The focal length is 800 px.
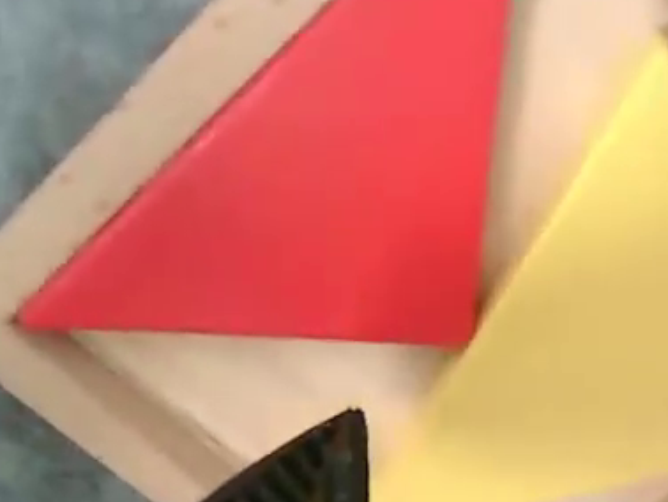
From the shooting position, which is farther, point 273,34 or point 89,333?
point 89,333

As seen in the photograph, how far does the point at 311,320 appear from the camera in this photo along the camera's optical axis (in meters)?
0.136

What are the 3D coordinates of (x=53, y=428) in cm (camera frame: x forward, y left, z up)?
(15.7, 5.3, -3.4)

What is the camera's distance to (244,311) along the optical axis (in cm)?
13.7

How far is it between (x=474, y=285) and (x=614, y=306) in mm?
25

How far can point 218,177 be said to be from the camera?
5.07 inches

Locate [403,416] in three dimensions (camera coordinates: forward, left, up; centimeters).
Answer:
(15.0, -1.3, -3.1)

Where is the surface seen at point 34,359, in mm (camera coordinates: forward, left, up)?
(144, 52, -19)

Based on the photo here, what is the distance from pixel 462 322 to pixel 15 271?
74mm

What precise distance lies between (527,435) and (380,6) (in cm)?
8.0

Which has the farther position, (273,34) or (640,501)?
(640,501)

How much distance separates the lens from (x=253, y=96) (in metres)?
0.123

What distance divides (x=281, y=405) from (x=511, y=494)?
0.157 ft

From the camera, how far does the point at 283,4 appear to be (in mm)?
117

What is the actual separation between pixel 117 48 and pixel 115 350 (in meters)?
0.053

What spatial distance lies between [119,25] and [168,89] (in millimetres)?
17

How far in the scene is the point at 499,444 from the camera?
0.147 meters

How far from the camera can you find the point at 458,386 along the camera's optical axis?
0.143 m

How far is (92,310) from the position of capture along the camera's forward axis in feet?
0.455

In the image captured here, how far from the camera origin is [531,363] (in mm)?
140
